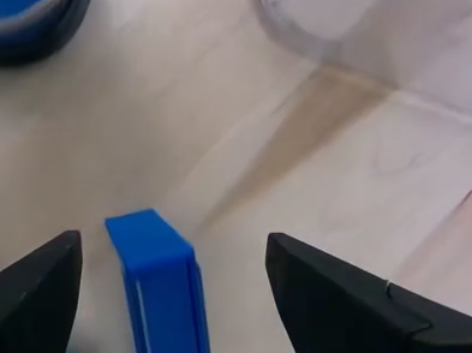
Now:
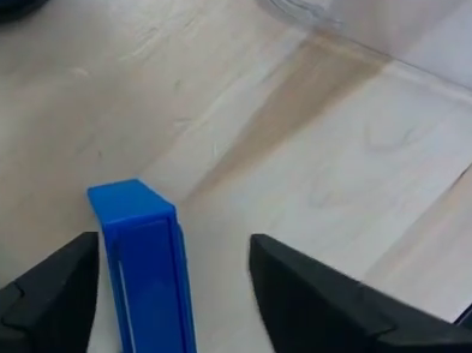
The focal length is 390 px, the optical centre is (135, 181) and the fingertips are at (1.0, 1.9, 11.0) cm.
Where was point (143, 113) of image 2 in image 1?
[158, 147]
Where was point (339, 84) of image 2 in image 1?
[347, 112]
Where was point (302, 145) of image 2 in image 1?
[310, 171]
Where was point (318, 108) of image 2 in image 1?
[327, 135]
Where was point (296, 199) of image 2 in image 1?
[306, 222]
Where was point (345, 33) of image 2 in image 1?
[353, 63]
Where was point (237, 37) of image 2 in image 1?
[248, 71]
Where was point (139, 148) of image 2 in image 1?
[154, 180]
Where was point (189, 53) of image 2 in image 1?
[202, 87]
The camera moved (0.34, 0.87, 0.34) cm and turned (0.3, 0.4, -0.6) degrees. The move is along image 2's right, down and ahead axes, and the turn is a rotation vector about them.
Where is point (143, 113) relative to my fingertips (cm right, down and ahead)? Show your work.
Match in image 1: (158, 147)
Lens distortion: small
Without the rotation = (158, 147) rotated by (-0.3, -0.4, 0.6) degrees = (156, 149)
Parallax in y = 149 - 113 = 36 px
Pixels from centre = 149 - 181 = -32 px
Depth = (focal length * move down - pixels from centre * move ahead) / parallax = (390 * 0.87 - (-32) * 0.34) / 36 = (339.3 - (-10.88)) / 36 = 350.18 / 36 = 9.7 cm
Right of the camera = (x - centre x) * depth / focal length = (143 - 135) * 9.7 / 390 = 0.2 cm
Down from the camera = (y - centre y) * depth / focal length = (113 - 181) * 9.7 / 390 = -1.7 cm
From the fingertips = (right, down, depth) - fingertips = (0.2, -1.7, 9.7) - (1.0, 1.9, 11.0) = (-0.8, -3.6, -1.3) cm
Between the fingers? no
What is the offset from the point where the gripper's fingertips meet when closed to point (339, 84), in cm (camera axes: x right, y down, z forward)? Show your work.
Match in image 1: (347, 112)
Lens distortion: small
Without the rotation = (347, 112) rotated by (-0.3, -0.4, 0.6) degrees = (344, 117)
Parallax in y = 117 - 84 = 33 px
Pixels from centre = 117 - 181 = -64 px
Depth = (focal length * move down - pixels from centre * move ahead) / parallax = (390 * 0.87 - (-64) * 0.34) / 33 = (339.3 - (-21.76)) / 33 = 361.06 / 33 = 10.9 cm
Right of the camera = (x - centre x) * depth / focal length = (339 - 135) * 10.9 / 390 = 5.7 cm
Down from the camera = (y - centre y) * depth / focal length = (84 - 181) * 10.9 / 390 = -2.7 cm
From the fingertips = (right, down, depth) - fingertips = (5.7, -2.7, 10.9) - (1.0, 1.9, 11.0) = (4.7, -4.6, -0.1) cm
Between the fingers? no
